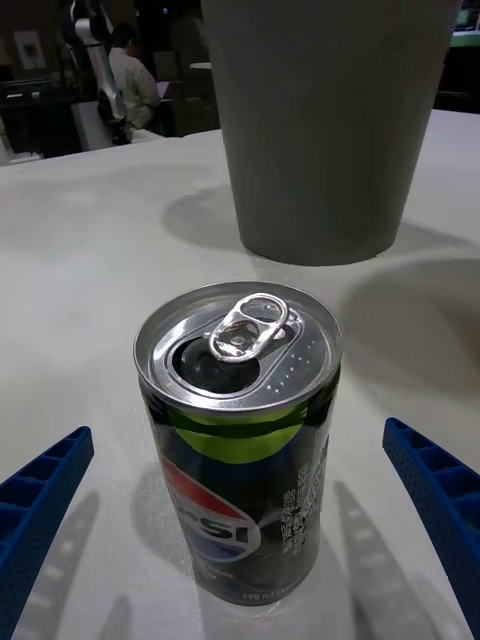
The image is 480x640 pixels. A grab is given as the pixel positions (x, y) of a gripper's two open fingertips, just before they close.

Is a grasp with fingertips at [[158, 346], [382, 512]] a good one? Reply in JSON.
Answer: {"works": true}

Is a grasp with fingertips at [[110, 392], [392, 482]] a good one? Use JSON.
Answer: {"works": true}

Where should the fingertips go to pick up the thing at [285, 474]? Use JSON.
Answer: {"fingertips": [[117, 421], [371, 403]]}

